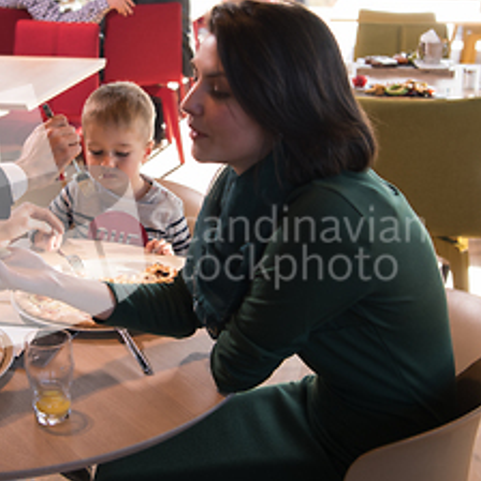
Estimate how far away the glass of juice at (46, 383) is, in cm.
121.6
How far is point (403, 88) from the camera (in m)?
3.148
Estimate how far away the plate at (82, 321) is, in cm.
172.5
